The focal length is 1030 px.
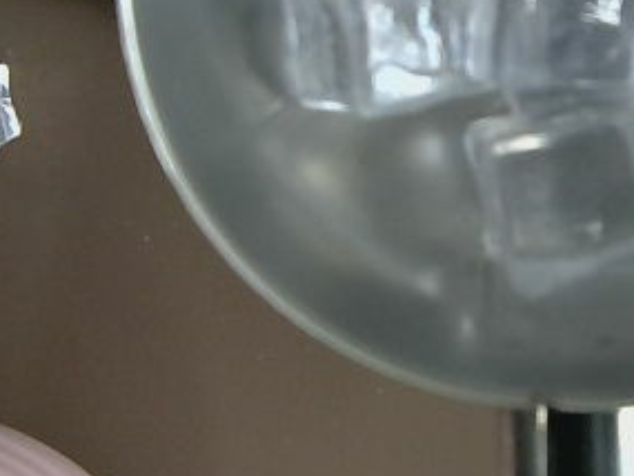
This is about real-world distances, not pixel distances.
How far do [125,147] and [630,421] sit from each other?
248 millimetres

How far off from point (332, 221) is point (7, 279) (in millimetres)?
216

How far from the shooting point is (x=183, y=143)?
0.149 meters

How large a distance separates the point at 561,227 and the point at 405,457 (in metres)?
0.205

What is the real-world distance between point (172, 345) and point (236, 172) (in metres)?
0.197

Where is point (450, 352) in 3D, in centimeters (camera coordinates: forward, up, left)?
(12.6, -1.4, -1.6)

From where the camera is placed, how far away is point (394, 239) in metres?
0.148

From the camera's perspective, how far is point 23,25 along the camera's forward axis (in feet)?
1.064

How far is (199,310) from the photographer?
33.6 cm

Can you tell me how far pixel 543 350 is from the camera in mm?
118

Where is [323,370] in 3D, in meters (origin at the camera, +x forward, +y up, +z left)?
(0.333, -0.041, -0.003)

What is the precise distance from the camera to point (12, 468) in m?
0.283

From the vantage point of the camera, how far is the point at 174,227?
33.1cm

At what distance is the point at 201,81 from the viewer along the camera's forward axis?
15.6cm

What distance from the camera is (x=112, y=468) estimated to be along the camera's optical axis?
0.356 m

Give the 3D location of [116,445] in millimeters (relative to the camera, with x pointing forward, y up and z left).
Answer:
(353, -66, 63)
